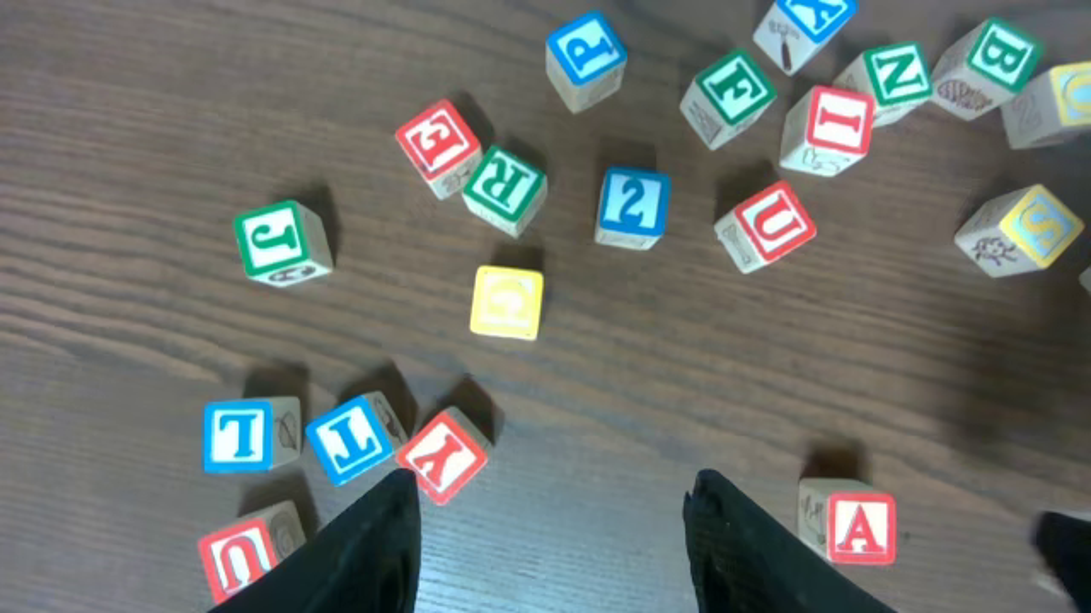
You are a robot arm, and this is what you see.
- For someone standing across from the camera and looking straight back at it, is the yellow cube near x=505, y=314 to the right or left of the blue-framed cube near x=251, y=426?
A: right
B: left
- B
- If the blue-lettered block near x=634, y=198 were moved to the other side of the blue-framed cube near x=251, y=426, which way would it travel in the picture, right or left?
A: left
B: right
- A
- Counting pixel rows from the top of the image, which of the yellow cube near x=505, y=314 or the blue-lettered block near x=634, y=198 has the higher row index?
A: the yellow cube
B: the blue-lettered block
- A
